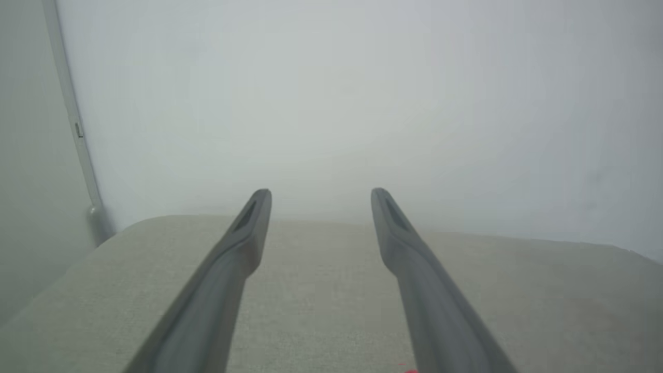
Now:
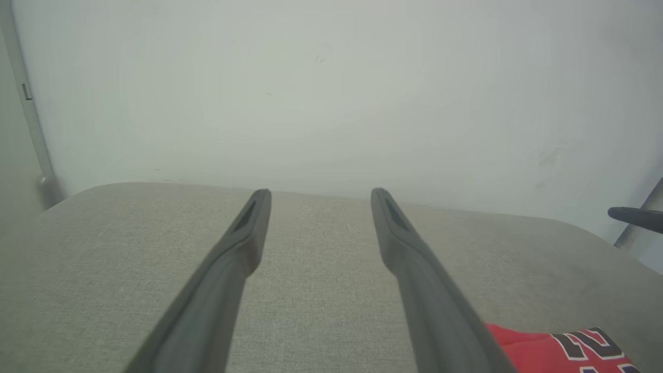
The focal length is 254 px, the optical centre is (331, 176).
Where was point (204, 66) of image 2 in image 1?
[240, 100]
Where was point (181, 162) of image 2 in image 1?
[218, 191]
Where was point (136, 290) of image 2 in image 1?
hidden
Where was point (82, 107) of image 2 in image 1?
[129, 142]
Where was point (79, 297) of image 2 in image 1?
[133, 347]
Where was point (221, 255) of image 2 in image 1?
on the gripper
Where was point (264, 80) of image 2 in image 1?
[297, 111]
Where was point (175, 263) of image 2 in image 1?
hidden
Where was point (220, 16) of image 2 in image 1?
[254, 53]
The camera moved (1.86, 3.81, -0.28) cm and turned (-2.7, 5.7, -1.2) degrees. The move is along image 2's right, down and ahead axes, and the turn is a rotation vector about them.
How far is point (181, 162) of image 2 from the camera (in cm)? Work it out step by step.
Same point in image 1: (218, 191)
Lens distortion: small
With the camera's turn undone = (218, 191) rotated by (2.7, -5.7, 1.2) degrees = (186, 177)
Disparity in y = 177 - 162 = 15 px
Pixels from centre = 177 - 176 = 1 px
Depth = (focal length * move down - pixels from centre * move ahead) / disparity = (254 * 3.81 - 1 * (-0.28)) / 15 = (967.74 - (-0.28)) / 15 = 968.02 / 15 = 64.5 cm
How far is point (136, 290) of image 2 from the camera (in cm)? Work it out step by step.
Same point in image 1: hidden, so can't triangulate
Estimated depth ~ 24.6 cm
